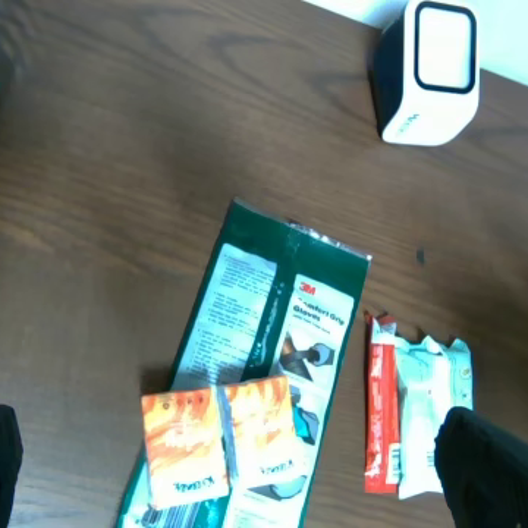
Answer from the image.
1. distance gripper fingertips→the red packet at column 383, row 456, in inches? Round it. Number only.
14
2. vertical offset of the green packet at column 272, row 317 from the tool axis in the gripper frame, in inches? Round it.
down: 6
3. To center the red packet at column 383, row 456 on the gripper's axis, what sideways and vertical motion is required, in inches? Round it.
right: 5, then down: 10
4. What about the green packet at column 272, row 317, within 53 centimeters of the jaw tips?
yep
